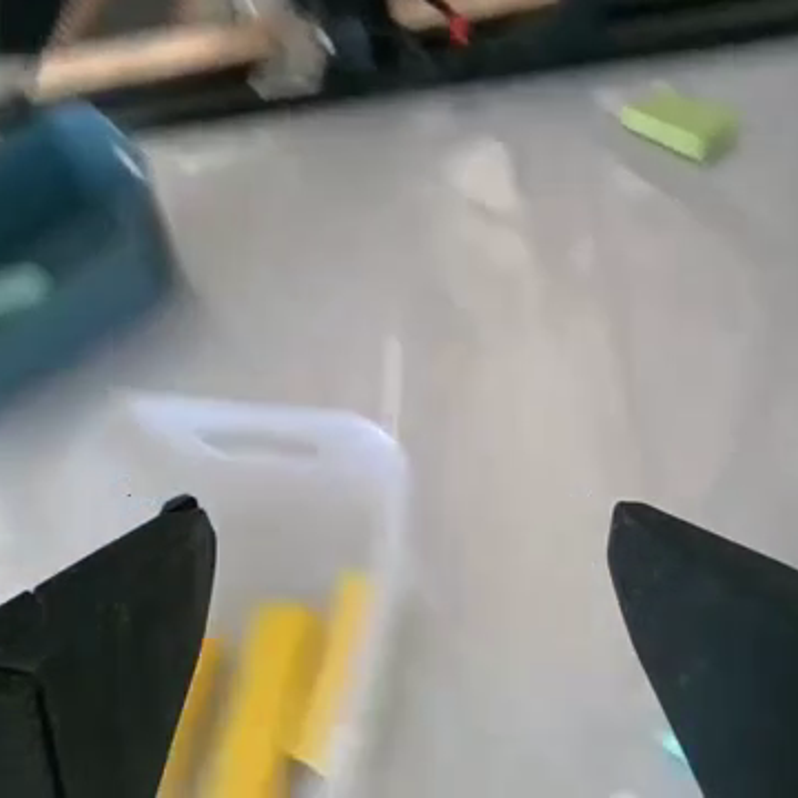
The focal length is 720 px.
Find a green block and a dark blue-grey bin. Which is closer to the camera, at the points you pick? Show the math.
Green block: at (690, 125), depth ≈ 43.2 cm
Dark blue-grey bin: at (41, 198), depth ≈ 50.0 cm
Compare the depths: 43.2 < 50.0
Answer: green block
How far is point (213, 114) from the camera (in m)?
0.586
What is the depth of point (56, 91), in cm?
67.6
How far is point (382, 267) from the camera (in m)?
0.437
